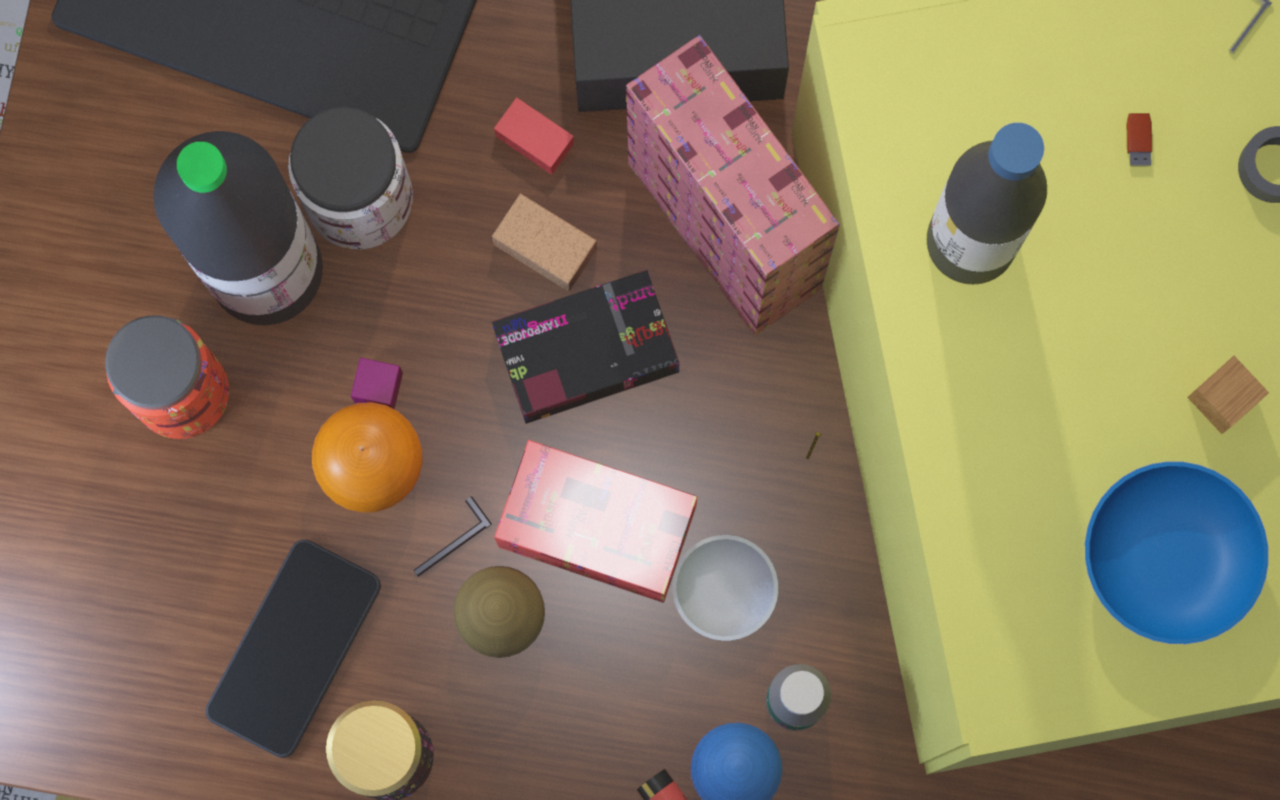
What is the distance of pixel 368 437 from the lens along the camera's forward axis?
201.4 centimetres

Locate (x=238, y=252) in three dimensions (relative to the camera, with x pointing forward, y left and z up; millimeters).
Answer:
(1874, 271, 100)

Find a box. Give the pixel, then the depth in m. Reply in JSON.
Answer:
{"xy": [728, 185], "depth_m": 1.902}

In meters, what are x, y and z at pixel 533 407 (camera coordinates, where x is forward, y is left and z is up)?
(2.050, 0.079, -0.006)

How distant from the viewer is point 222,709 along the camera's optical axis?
2.046m

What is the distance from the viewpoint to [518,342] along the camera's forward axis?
2.059 m

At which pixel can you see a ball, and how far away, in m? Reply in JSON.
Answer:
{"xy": [499, 611], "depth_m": 1.999}

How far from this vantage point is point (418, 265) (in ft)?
6.927

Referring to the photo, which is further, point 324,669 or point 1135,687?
point 324,669

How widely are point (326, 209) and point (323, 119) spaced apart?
0.213 ft

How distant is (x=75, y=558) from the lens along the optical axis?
6.803 ft

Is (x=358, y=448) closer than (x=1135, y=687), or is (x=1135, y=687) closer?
(x=1135, y=687)

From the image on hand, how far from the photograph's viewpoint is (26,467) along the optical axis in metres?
2.086

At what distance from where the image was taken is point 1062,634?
177.3 cm

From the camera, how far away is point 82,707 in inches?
80.88

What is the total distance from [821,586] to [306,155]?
495 mm

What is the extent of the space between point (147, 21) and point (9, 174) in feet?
0.517

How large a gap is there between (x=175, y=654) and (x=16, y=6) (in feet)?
3.803
